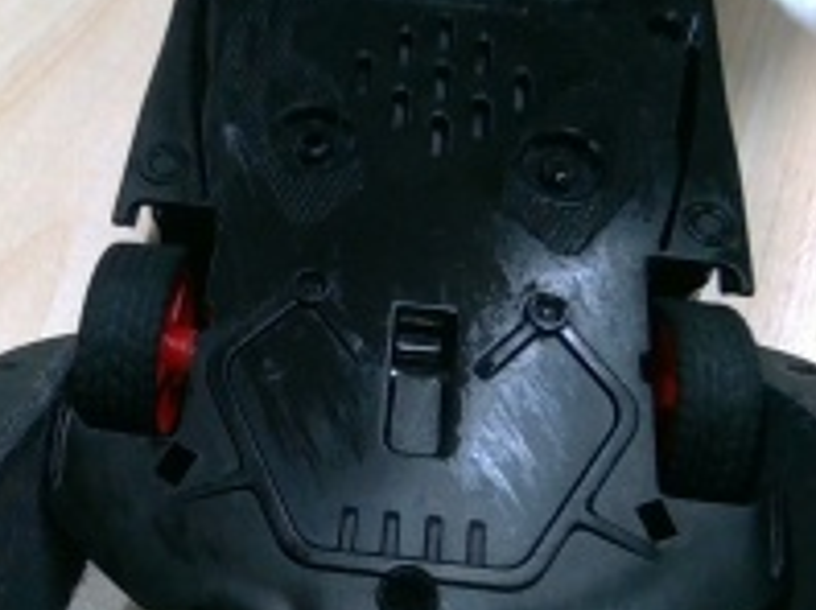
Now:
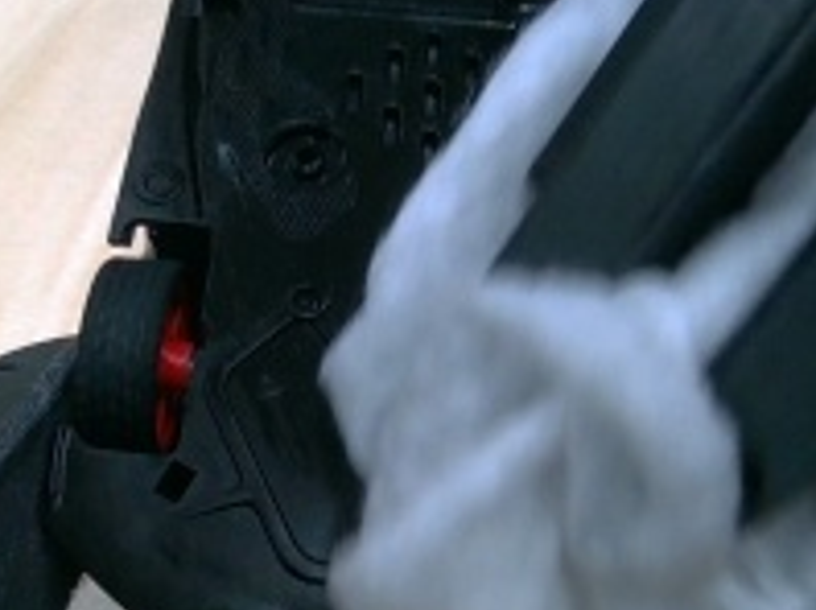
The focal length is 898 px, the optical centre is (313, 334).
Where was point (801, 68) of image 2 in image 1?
moved
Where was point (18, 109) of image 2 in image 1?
[85, 43]
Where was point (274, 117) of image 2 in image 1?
moved
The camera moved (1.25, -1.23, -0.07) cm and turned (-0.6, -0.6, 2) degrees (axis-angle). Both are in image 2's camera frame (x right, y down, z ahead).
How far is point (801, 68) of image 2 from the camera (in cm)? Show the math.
Match in image 1: it moved, so can't triangulate
Estimated depth ≈ 5.4 cm
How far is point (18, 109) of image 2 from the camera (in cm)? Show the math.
Match in image 1: (85, 43)
Lens distortion: small
Corrected for the turn = (85, 43) rotated by (0.6, 0.6, -2) degrees = (84, 41)
Shift in y = 41 − 109 = -68 px
Pixels from centre = 41 − 334 = -293 px
Depth = (focal length × move down − pixels from centre × move ahead) / shift = (898 × (-1.23) − (-293) × (-0.07)) / (-68) = (-1104.54 − 20.51) / (-68) = -1125.05 / (-68) = 16.5 cm
